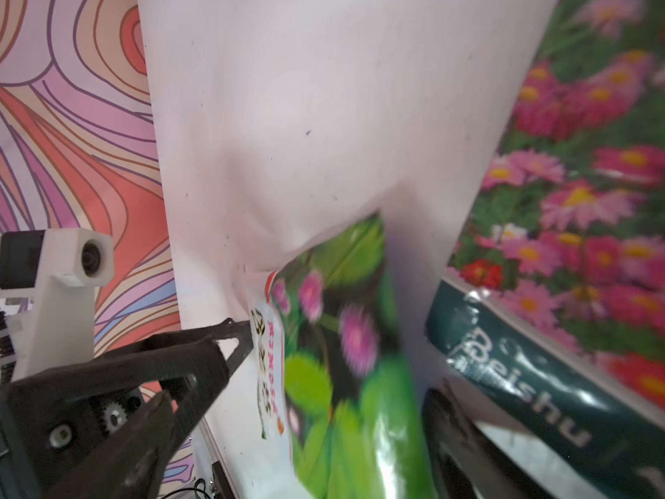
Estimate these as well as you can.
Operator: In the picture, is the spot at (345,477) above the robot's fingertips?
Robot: no
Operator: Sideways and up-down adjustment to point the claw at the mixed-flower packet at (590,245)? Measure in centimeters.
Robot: 5.9 right / 6.1 up
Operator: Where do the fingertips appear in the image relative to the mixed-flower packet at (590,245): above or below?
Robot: below
